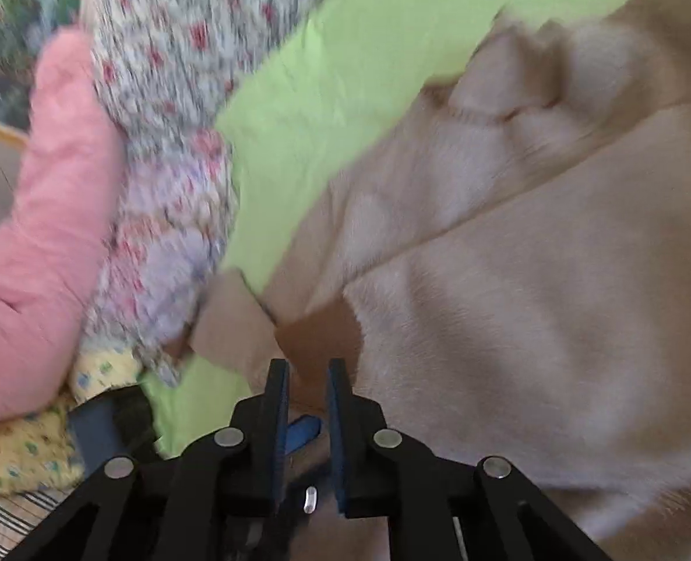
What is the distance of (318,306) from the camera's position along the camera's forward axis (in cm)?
24.8

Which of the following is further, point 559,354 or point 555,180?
point 555,180

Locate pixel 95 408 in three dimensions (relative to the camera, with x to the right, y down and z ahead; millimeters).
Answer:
(-108, 58, 123)

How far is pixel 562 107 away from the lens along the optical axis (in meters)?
0.152

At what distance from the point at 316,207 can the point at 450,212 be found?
0.153 m

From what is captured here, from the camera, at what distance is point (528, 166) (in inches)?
6.42

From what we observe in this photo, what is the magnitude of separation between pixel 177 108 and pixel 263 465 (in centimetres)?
61.0

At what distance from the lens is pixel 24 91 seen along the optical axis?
2.283 feet

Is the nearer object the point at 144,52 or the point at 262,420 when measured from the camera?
the point at 262,420

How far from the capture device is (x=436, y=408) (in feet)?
0.525

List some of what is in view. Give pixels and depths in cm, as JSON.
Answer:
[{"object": "pink pillow", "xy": [35, 254], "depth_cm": 46.3}]

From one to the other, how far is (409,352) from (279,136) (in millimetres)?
361

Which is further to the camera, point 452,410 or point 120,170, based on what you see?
point 120,170

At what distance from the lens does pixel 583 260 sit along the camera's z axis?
0.127 metres

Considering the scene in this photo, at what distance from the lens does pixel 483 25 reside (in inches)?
8.42

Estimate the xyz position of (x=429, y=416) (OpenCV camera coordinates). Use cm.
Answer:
(4.1, 6.5, 16.1)

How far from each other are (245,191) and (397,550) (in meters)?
0.533

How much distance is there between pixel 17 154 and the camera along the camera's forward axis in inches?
39.13
